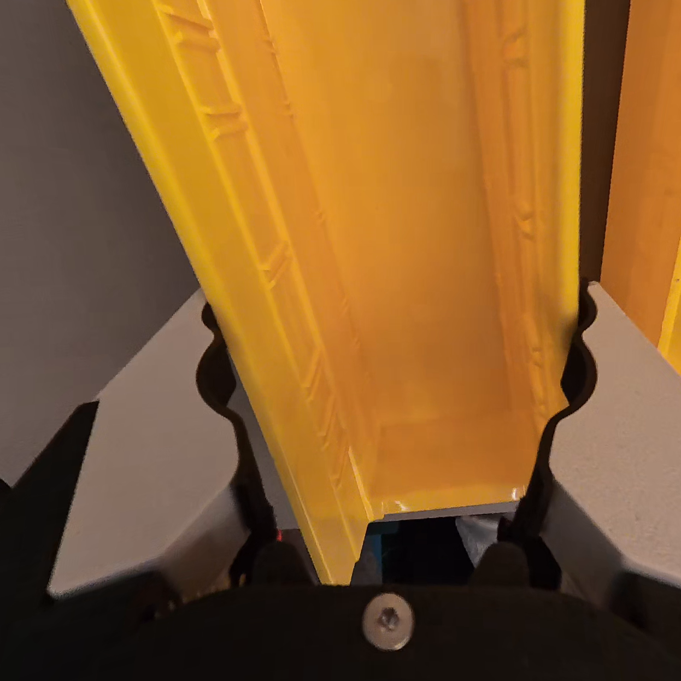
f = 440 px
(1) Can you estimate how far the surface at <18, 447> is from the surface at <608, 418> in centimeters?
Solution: Just about 49 centimetres.
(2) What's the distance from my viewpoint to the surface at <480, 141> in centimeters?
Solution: Roughly 17 centimetres.
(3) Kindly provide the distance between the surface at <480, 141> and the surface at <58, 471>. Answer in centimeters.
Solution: Straight line: 17 centimetres.
